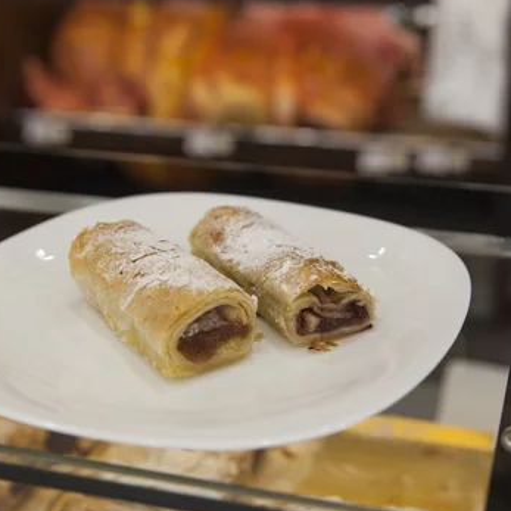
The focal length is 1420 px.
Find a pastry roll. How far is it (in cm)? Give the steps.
Pixel: (162, 299)
Opposite edges: (75, 239), (246, 355)
Size in the image = sqrt((246 - 75)^2 + (355 - 239)^2) = 207 px
True size ≈ 9.2 cm
Distance from the camera = focal length * true size / size in the image = 1420 * 9.2 / 207 = 63.1 cm
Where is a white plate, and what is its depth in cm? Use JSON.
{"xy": [118, 396], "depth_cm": 60.0}
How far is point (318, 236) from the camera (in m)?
0.741
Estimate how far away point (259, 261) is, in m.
0.681
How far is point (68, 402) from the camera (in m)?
0.590
